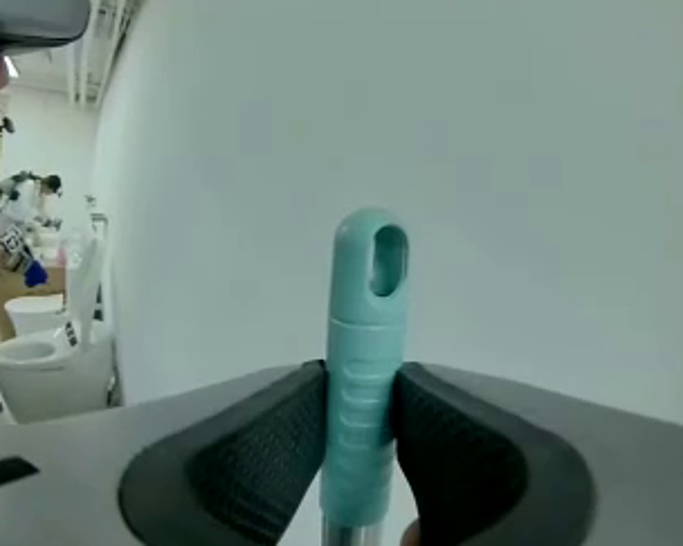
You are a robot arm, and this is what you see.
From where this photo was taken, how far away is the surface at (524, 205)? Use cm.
17.9 cm

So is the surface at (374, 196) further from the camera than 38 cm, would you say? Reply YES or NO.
NO

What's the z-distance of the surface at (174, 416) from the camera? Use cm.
7.5 cm

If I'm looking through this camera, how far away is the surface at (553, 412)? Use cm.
7.1 cm

